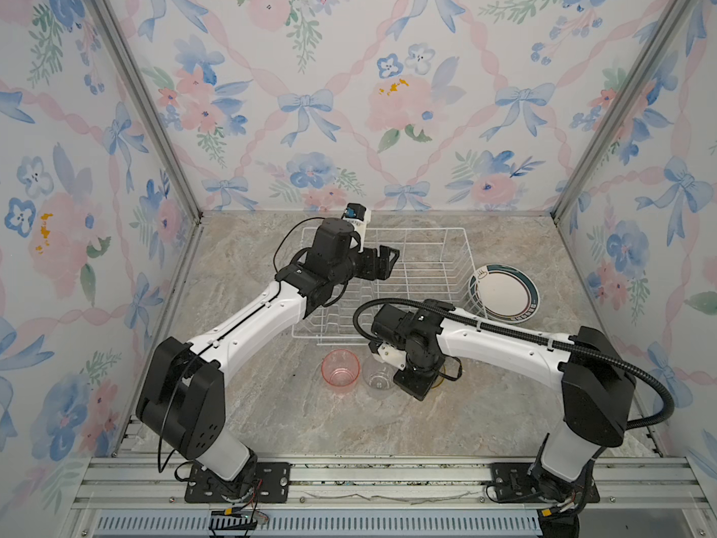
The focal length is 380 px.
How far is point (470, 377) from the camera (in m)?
0.898
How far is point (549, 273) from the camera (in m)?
1.086
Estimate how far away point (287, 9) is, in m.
0.818
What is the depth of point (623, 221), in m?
0.973
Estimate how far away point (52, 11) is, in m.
0.680
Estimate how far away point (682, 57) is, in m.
0.801
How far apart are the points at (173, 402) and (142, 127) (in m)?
0.786
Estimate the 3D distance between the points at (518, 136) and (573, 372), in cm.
78.5
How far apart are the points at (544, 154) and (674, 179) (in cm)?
33.7
